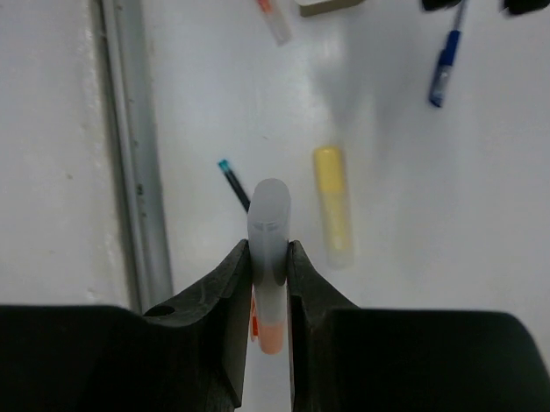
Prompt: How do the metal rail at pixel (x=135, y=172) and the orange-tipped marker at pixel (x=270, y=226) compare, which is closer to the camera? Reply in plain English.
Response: Of the two, the metal rail at pixel (x=135, y=172) and the orange-tipped marker at pixel (x=270, y=226), the one nearest the camera is the orange-tipped marker.

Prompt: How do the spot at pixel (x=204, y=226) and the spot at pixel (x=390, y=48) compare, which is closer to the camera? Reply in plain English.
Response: Of the two, the spot at pixel (x=204, y=226) and the spot at pixel (x=390, y=48), the one nearest the camera is the spot at pixel (x=390, y=48).

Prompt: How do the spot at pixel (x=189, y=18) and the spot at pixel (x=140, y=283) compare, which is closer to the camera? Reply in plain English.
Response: Of the two, the spot at pixel (x=189, y=18) and the spot at pixel (x=140, y=283), the one nearest the camera is the spot at pixel (x=189, y=18).

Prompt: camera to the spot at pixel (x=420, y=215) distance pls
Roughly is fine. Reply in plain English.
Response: The spot at pixel (x=420, y=215) appears at a camera distance of 329 mm.

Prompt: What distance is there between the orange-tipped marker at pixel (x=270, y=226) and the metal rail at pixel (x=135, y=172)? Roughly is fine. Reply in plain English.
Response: In the real scene, the orange-tipped marker at pixel (x=270, y=226) and the metal rail at pixel (x=135, y=172) are separated by 284 mm, point to point.

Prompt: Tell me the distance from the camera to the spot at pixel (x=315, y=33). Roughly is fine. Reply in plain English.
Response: From where the picture was taken, the spot at pixel (x=315, y=33) is about 312 mm away.

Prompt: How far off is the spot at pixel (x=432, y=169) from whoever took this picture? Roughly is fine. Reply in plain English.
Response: In this image, the depth of the spot at pixel (x=432, y=169) is roughly 320 mm.

